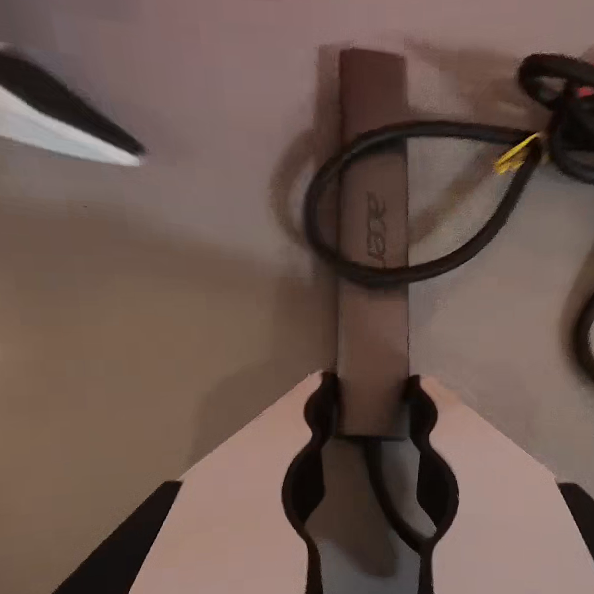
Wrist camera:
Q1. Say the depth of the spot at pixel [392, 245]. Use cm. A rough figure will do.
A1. around 16 cm

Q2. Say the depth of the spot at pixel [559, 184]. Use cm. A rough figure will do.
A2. around 18 cm

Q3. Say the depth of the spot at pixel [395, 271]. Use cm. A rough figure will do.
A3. around 15 cm

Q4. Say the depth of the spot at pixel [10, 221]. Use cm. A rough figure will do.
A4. around 18 cm

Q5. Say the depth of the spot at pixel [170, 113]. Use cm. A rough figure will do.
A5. around 19 cm

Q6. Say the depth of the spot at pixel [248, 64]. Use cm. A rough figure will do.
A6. around 20 cm

